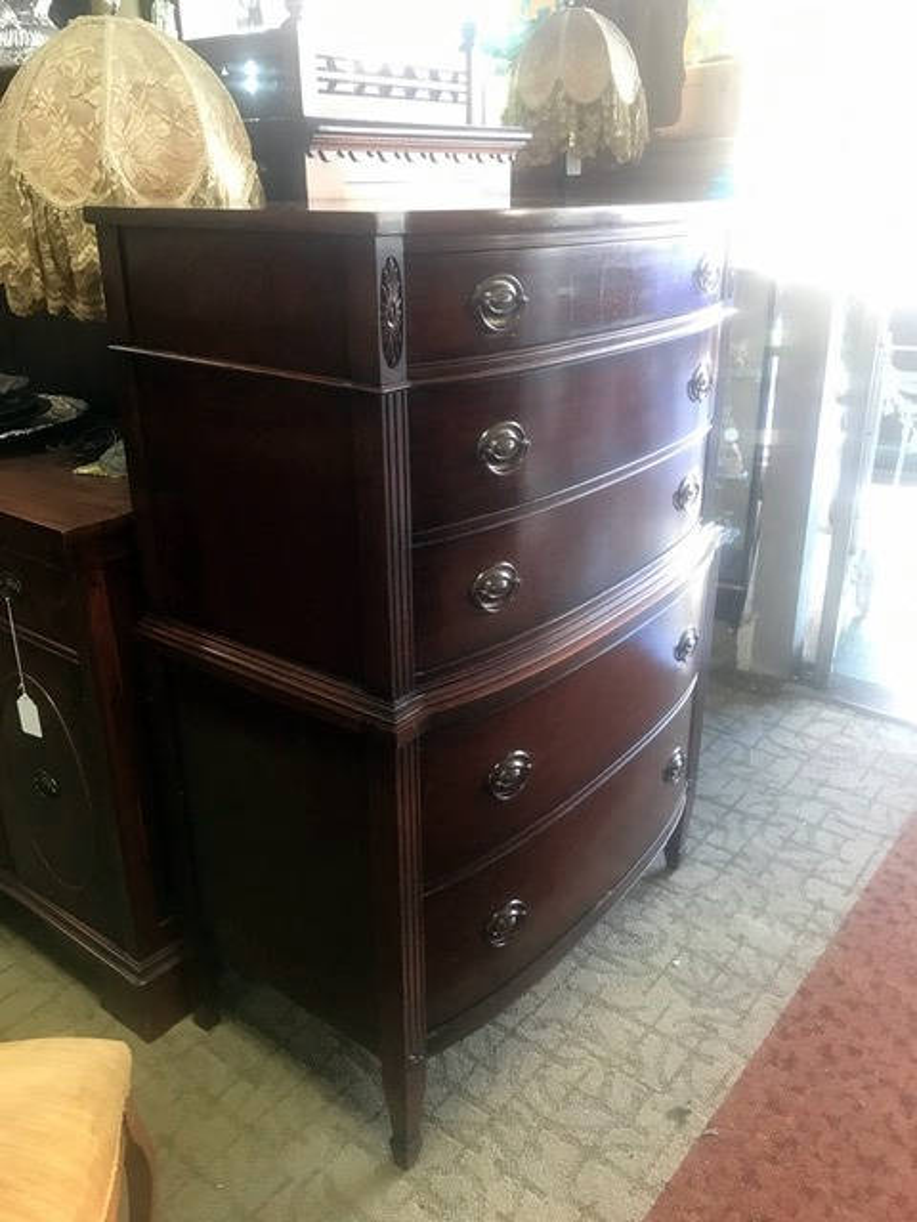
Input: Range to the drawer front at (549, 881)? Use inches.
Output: 96.0 inches
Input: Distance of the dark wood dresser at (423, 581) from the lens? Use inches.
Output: 80.4 inches
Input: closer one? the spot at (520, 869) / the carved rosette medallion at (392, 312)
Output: the carved rosette medallion at (392, 312)
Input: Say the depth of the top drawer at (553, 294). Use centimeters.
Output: 205.8 centimeters
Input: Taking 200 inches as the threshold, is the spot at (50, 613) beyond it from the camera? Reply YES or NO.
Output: NO
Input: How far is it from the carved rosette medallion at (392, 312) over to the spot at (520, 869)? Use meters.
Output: 0.931 meters
